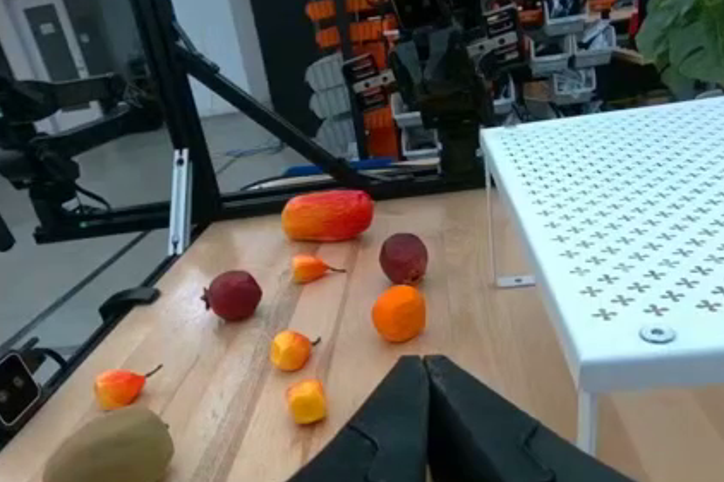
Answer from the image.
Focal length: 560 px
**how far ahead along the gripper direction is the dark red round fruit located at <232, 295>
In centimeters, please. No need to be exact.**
37 centimeters.

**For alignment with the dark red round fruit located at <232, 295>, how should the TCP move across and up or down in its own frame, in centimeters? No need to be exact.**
Left by 13 centimeters, then down by 13 centimeters.

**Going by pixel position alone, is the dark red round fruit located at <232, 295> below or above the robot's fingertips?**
Above.

